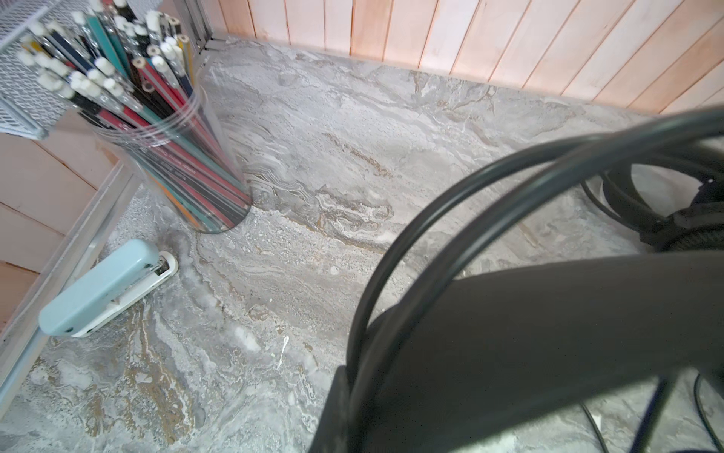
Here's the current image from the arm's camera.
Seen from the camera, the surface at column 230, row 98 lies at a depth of 40 cm.
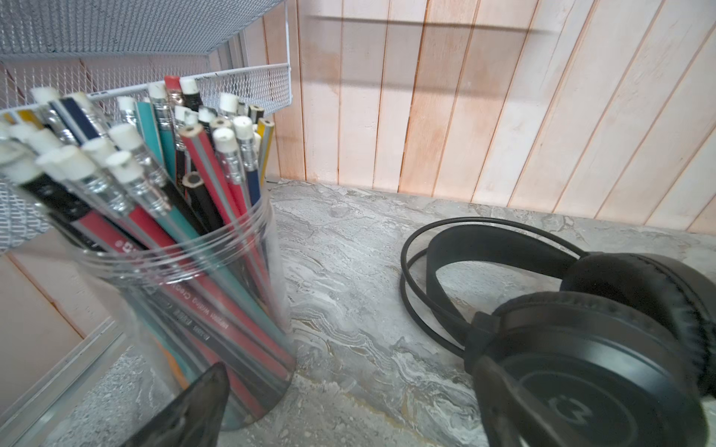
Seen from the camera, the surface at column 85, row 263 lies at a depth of 9 cm.
